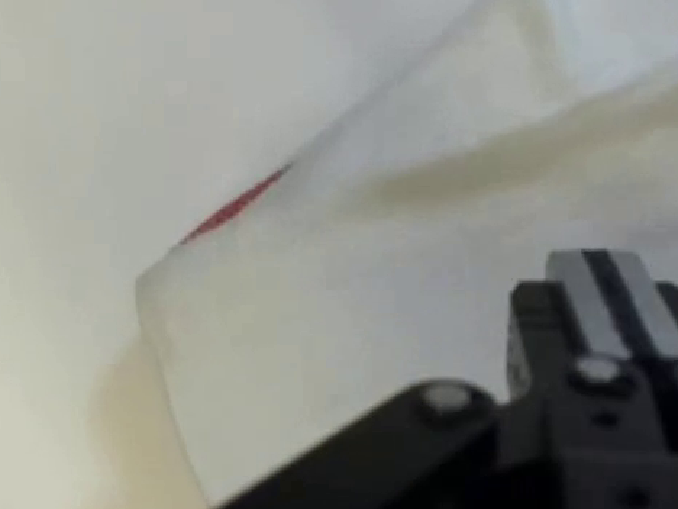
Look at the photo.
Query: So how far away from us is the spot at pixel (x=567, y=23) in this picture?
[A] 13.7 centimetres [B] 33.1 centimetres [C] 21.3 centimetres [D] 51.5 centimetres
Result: C
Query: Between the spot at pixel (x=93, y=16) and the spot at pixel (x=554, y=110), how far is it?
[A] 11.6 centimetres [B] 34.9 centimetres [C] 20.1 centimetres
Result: A
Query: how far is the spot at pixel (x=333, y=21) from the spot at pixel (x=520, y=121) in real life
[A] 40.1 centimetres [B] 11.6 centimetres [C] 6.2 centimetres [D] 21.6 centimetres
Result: C
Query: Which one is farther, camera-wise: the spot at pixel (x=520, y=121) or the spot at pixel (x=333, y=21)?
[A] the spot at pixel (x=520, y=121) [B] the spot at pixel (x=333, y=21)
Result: B
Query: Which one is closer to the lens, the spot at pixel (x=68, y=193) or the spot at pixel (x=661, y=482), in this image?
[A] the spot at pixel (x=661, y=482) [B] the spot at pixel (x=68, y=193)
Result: A
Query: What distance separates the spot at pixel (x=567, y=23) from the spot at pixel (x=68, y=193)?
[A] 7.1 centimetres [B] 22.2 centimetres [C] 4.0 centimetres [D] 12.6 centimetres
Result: D
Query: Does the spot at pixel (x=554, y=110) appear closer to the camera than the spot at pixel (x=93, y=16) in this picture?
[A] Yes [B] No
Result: A
